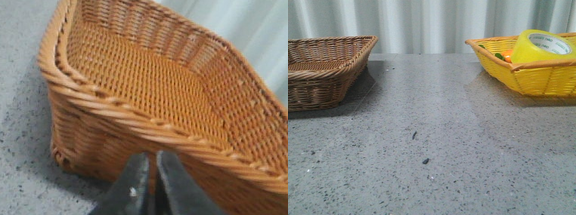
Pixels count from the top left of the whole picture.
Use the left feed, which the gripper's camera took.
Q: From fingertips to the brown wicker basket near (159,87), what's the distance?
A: 28.0 cm
